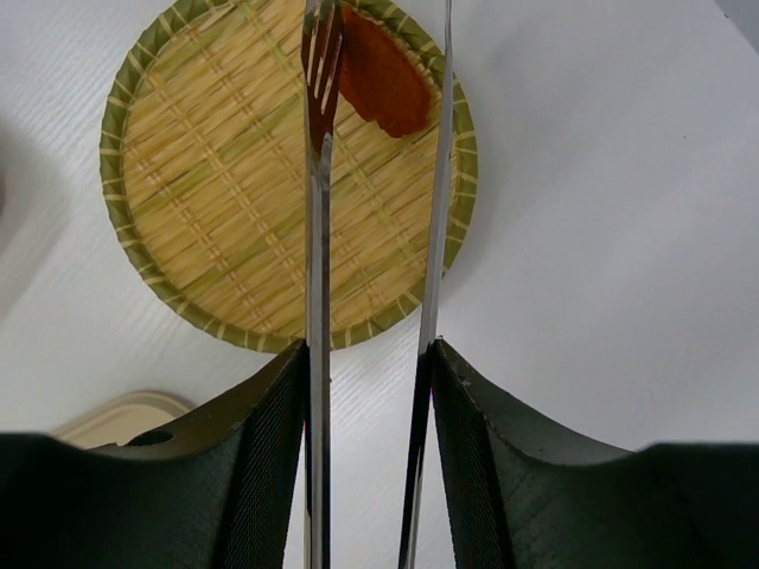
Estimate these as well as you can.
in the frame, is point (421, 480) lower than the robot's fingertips Yes.
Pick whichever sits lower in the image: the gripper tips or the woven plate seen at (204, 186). The gripper tips.
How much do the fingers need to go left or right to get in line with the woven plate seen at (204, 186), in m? Left by 0.083 m.
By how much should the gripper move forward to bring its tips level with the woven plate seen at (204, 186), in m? 0.107 m.
